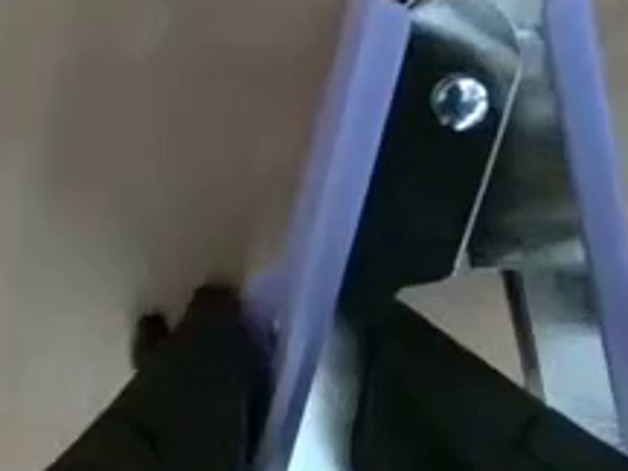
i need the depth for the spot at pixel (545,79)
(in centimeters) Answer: 9.4 cm
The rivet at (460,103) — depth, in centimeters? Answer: 9.4 cm
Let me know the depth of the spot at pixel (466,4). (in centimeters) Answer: 9.0 cm
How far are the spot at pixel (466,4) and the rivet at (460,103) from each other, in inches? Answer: 0.4 in
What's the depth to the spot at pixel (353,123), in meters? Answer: 0.091 m
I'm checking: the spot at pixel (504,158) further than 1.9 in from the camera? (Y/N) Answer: Y
